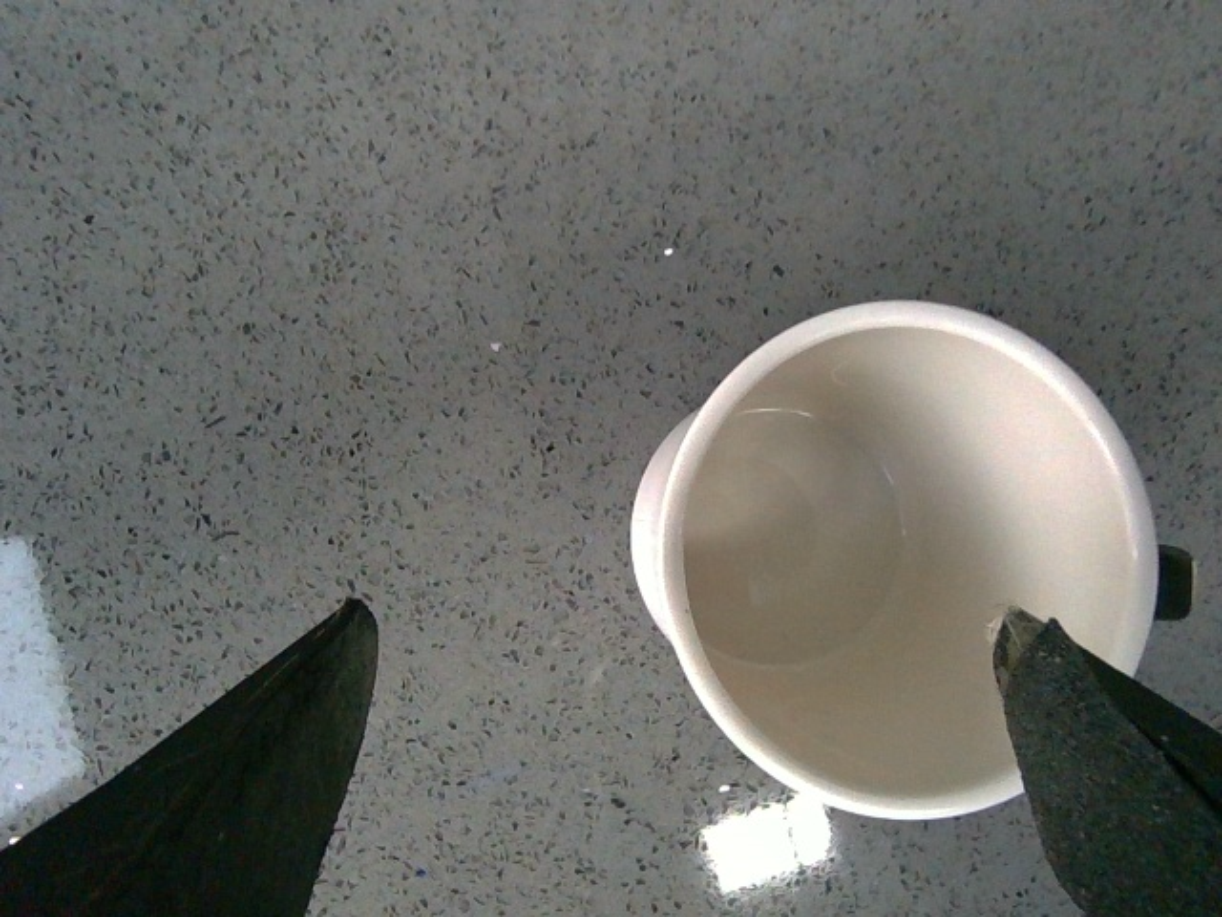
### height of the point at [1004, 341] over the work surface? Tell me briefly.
Its height is 0.091 metres.

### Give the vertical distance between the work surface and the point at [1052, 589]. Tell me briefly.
Its height is 0.067 metres.

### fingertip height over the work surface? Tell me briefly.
The tips are 0.116 metres up.

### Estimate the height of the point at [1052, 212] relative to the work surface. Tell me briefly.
Its height is 0.000 metres.

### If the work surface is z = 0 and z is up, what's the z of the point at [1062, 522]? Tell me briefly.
Its height is 0.071 metres.

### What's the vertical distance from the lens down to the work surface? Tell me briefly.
The camera is at 0.218 metres.

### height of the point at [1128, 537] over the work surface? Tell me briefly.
It's 0.087 metres up.

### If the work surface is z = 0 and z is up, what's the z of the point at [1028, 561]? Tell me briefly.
It's 0.058 metres up.

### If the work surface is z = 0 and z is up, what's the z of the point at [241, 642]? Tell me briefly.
It's 0.000 metres up.

